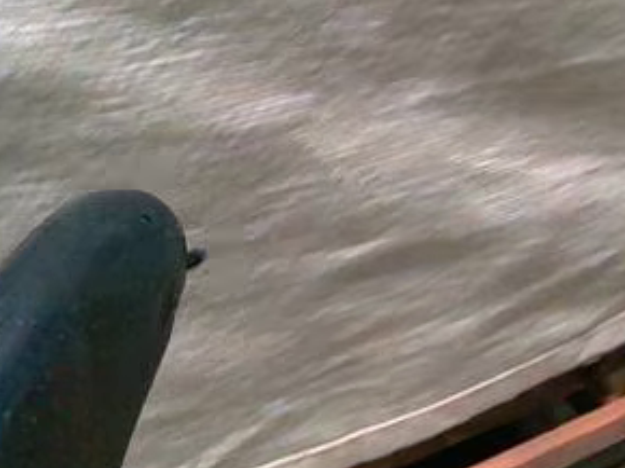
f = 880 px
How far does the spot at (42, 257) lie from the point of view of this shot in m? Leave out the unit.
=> 0.078
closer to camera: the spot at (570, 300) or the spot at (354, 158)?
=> spot at (354, 158)
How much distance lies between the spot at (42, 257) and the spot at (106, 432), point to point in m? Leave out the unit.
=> 0.018
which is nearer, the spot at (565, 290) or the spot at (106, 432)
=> spot at (106, 432)
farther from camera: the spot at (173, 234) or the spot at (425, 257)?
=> spot at (425, 257)
